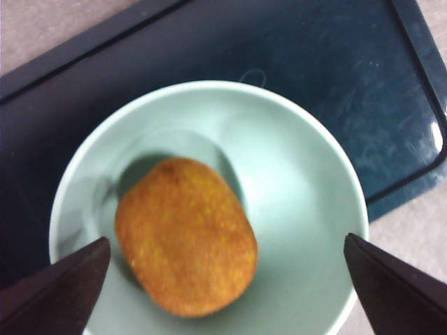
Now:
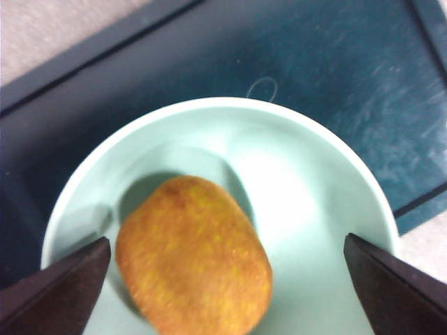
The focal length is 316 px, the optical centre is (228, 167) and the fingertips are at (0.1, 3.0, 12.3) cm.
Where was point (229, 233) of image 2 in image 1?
[219, 207]
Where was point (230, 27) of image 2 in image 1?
[223, 21]
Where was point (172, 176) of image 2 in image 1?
[167, 157]
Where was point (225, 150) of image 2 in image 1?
[217, 134]
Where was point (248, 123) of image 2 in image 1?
[239, 106]
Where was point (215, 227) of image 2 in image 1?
[206, 201]
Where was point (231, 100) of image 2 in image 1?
[223, 83]
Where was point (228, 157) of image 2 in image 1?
[219, 141]
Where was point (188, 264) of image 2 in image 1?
[181, 234]
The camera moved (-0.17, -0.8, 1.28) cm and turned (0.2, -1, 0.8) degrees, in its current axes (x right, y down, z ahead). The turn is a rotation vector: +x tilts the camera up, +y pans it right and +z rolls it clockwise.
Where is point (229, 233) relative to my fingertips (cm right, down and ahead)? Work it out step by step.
Same point in image 1: (219, 207)
Lens distortion: small
Without the rotation = (219, 207) rotated by (-0.2, 1, -0.8) degrees = (225, 208)
Disparity in y = 208 - 233 = -25 px
Pixels from centre = 208 - 167 = 41 px
Depth = (focal length * move down - pixels from centre * move ahead) / disparity = (316 * (-0.8) - 41 * 1.28) / (-25) = (-252.8 - 52.48) / (-25) = -305.28 / (-25) = 12.2 cm
Right of the camera = (x - centre x) * depth / focal length = (229 - 228) * 12.2 / 316 = 0.0 cm
Down from the camera = (y - centre y) * depth / focal length = (233 - 167) * 12.2 / 316 = 2.5 cm
From the fingertips = (right, down, depth) - fingertips = (0.0, 2.5, 12.2) - (0.1, 3.0, 12.3) = (-0.1, -0.5, -0.1) cm
Would the fingertips close on that exact spot? yes
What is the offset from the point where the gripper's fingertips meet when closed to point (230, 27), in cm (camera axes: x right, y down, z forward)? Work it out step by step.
Same point in image 1: (223, 21)
Lens distortion: small
Without the rotation = (223, 21) rotated by (-0.2, 1, -0.8) degrees = (226, 22)
Disparity in y = 22 - 27 = -5 px, too small to triangulate
Depth by eye: about 16.0 cm
Right of the camera = (x - centre x) * depth / focal length = (230 - 228) * 16.0 / 316 = 0.1 cm
Down from the camera = (y - centre y) * depth / focal length = (27 - 167) * 16.0 / 316 = -7.1 cm
From the fingertips = (right, down, depth) - fingertips = (0.1, -7.1, 16.0) - (0.1, 3.0, 12.3) = (0.0, -10.1, 3.7) cm
Would the fingertips close on that exact spot? no
